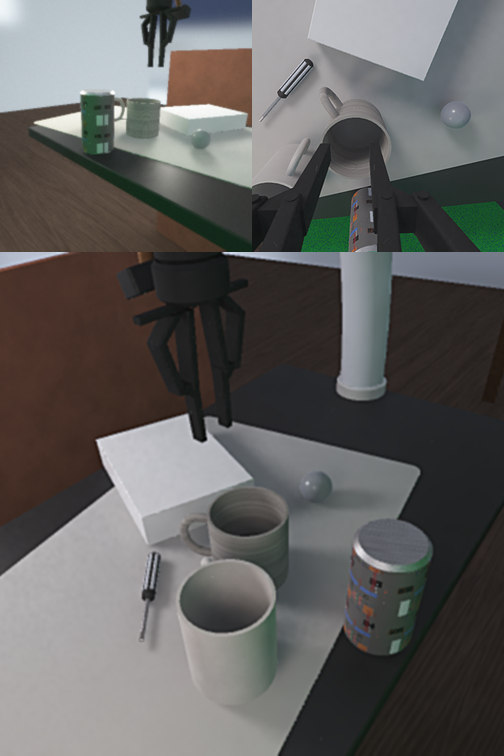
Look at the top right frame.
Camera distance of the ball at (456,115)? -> That's 27.1 centimetres.
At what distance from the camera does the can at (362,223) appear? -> Estimated at 27.0 centimetres.
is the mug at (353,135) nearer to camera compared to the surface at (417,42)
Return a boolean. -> false
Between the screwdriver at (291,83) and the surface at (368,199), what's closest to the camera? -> The screwdriver at (291,83) is closer to the camera.
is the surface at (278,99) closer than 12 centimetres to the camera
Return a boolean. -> false
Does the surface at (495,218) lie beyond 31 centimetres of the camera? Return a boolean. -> true
